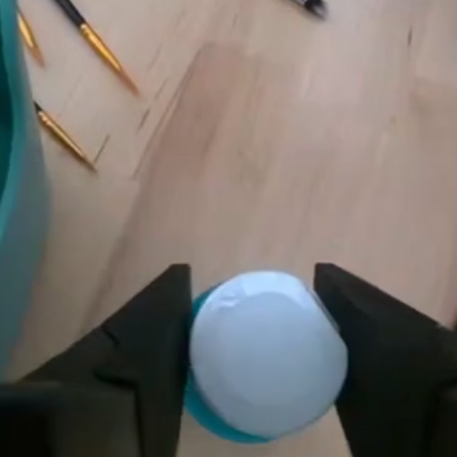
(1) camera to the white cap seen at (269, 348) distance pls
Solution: The camera is 85mm from the white cap seen at (269, 348).
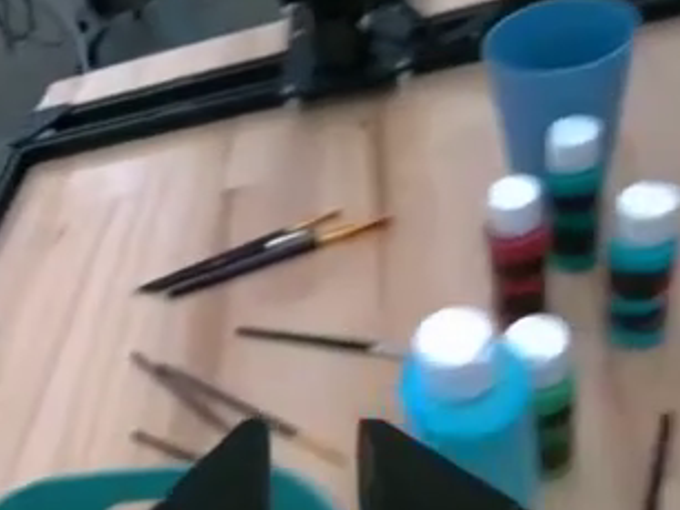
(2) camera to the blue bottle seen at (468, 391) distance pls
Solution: The camera is 259mm from the blue bottle seen at (468, 391).
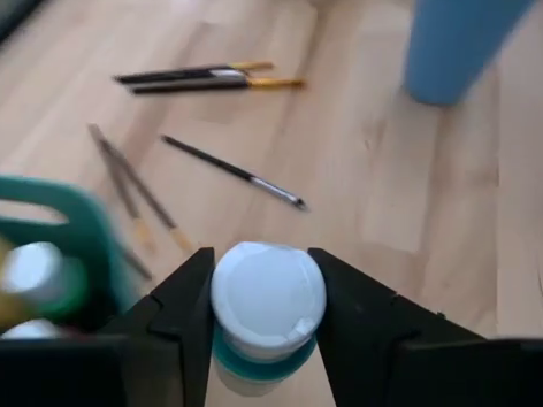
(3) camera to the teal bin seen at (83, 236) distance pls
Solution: The camera is 223mm from the teal bin seen at (83, 236).
